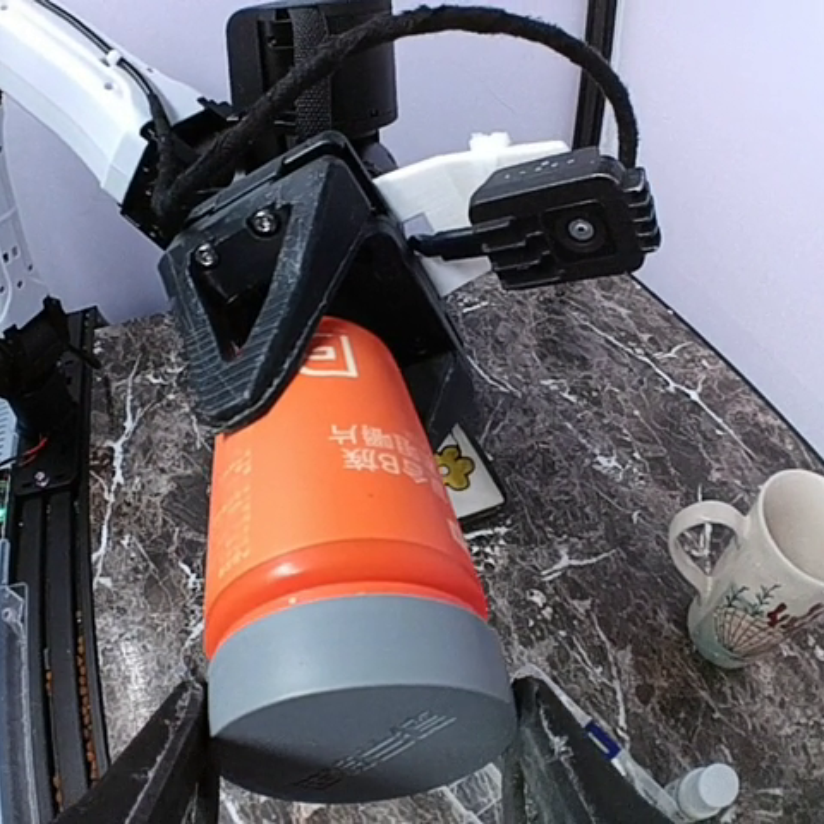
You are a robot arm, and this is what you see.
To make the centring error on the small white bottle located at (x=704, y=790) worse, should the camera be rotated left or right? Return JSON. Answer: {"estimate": "left"}
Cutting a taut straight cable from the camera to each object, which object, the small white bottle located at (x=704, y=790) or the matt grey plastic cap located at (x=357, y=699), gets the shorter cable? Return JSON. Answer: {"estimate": "the matt grey plastic cap"}
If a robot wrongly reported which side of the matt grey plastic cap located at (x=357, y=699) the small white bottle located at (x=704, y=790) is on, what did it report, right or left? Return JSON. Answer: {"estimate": "left"}
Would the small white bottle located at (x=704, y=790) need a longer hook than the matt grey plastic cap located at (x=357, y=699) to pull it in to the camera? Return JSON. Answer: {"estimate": "yes"}
